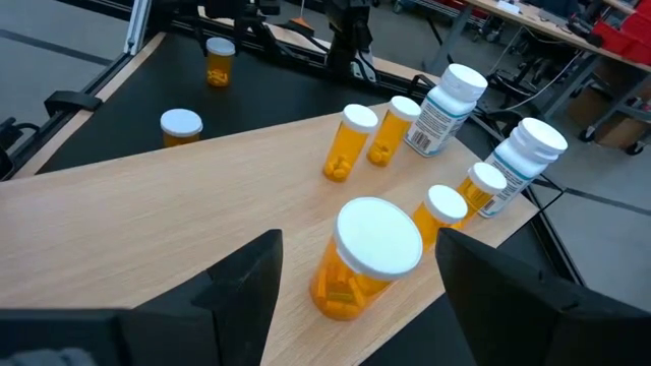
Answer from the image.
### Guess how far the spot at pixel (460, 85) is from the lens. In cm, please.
28.8 cm.

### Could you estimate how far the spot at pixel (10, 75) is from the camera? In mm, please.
1579 mm.

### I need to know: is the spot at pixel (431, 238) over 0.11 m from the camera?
Yes.

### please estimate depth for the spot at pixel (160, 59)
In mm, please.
570 mm.

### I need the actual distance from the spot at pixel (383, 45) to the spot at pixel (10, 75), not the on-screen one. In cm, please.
277.2 cm.

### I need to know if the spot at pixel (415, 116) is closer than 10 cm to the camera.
No.

